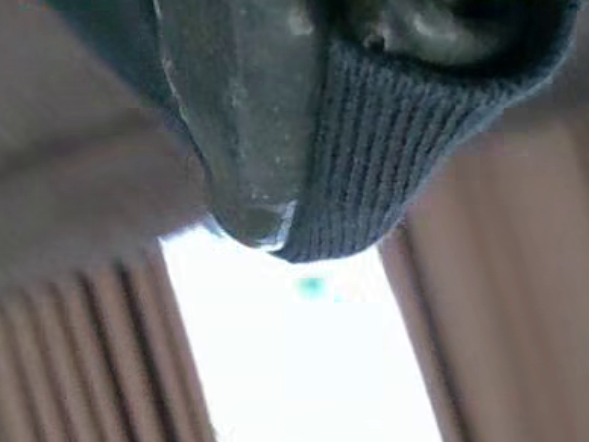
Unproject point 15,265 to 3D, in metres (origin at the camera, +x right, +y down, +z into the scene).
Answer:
(-0.438, 0.069, 0.946)

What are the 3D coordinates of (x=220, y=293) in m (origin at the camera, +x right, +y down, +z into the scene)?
(-0.146, 0.144, 1.194)

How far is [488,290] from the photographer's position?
1143 mm

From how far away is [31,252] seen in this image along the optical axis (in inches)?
37.10

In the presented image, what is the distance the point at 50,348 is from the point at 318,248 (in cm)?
121.3

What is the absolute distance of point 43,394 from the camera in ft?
3.855

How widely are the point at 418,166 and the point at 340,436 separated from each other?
1.168m

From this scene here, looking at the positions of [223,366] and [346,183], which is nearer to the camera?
[346,183]

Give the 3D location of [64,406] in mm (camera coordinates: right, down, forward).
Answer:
(-461, 369, 1177)

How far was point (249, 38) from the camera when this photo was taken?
0.260 feet

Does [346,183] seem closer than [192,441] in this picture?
Yes

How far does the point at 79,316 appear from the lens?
1.165 m

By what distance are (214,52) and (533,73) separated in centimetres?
4.1

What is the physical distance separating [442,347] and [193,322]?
487mm

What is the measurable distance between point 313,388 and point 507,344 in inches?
14.95

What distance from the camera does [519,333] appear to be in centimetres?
113.4

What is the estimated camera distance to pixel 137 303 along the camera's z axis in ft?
3.881

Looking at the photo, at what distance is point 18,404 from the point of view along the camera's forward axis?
3.874 ft

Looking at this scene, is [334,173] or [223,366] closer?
[334,173]

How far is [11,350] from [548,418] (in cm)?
105.6

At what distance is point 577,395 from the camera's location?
1118mm
